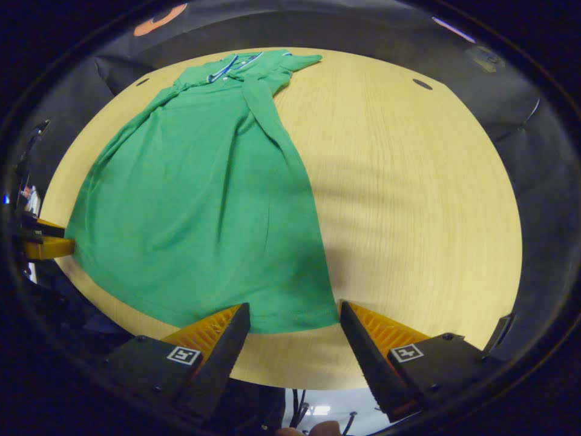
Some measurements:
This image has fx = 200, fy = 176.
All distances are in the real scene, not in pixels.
est. distance the point at (314, 173) to the point at (434, 194) - 0.131 metres
the point at (314, 173) observed depth - 0.169 metres
distance camera to the point at (314, 357) - 0.119 metres
the point at (454, 202) vs the point at (177, 277) closest - The point at (177, 277)
the point at (222, 288) camera range - 0.135 metres
depth reading for the point at (226, 341) - 0.084 metres
the point at (434, 194) camera range - 0.163 metres
